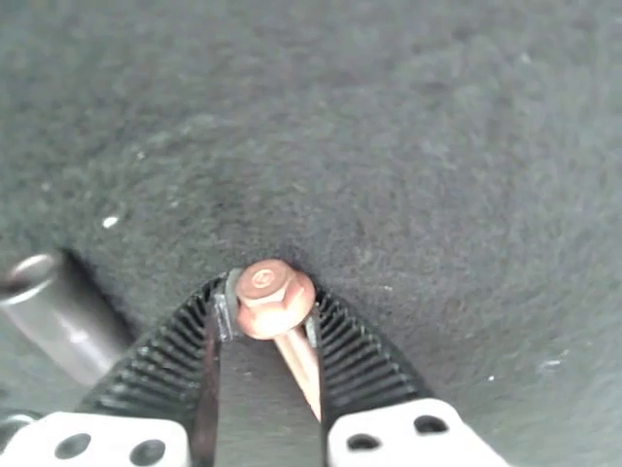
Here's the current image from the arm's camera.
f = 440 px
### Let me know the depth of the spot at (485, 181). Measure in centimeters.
approximately 10.2 cm

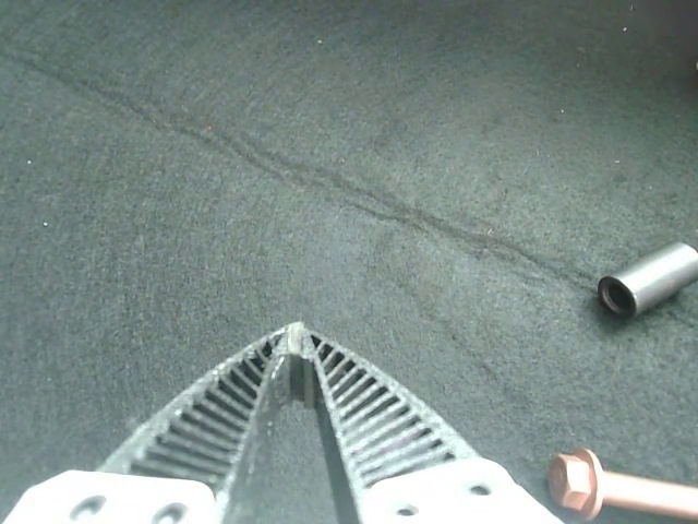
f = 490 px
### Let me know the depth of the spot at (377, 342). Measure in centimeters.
approximately 20.1 cm

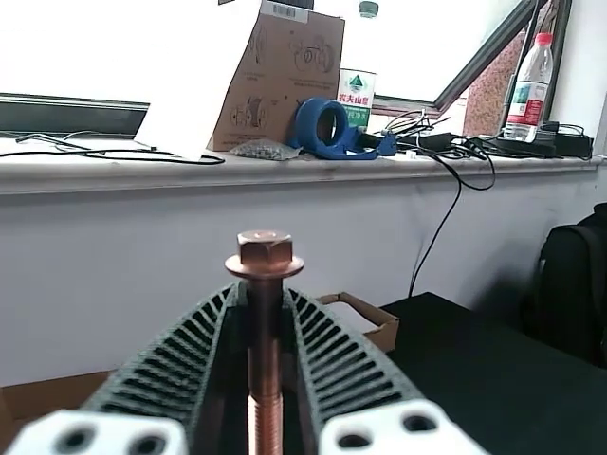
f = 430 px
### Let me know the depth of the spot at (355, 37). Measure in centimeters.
approximately 89.5 cm

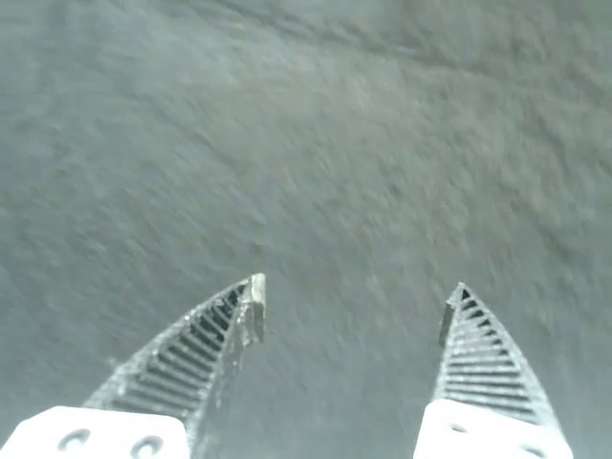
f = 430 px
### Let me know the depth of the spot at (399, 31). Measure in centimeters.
approximately 19.8 cm

